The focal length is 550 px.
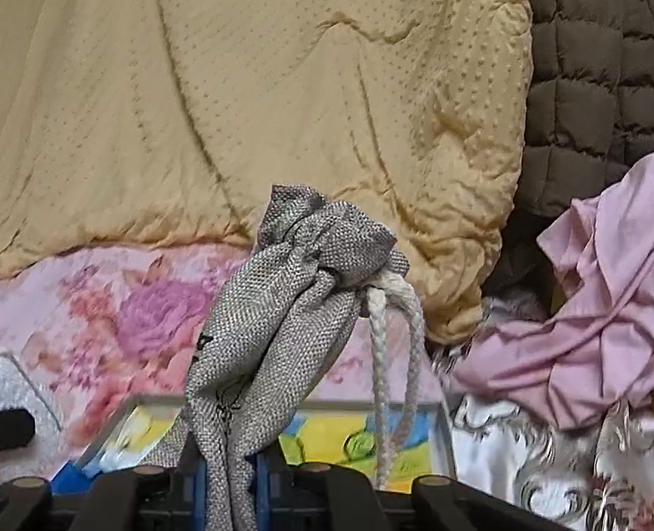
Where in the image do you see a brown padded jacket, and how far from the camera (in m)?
[607,73], 0.665 m

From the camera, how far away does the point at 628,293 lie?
502 millimetres

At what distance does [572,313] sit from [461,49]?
16.31 inches

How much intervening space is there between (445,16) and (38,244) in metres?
0.735

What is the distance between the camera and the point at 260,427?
4.63 inches

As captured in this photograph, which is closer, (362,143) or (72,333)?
(72,333)

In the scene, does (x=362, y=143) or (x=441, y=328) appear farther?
(x=362, y=143)

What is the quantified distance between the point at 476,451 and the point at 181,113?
0.723 meters

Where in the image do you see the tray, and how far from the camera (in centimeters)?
(441, 428), 54.6 centimeters

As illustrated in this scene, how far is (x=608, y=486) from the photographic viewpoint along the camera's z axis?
1.226 ft

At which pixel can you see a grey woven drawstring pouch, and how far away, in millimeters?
(280, 302), 132 millimeters

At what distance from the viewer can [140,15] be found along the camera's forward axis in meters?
0.947

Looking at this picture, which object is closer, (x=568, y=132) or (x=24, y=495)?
(x=24, y=495)

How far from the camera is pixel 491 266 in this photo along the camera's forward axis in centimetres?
77.4

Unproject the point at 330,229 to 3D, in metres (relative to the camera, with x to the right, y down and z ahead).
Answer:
(0.001, -0.009, 0.139)

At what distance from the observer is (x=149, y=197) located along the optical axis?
806 millimetres

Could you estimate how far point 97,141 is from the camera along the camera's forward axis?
0.864 m

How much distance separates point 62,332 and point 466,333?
55.4 cm

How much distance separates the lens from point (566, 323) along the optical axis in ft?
1.789

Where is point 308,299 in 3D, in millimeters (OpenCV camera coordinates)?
(-5, 8, 134)
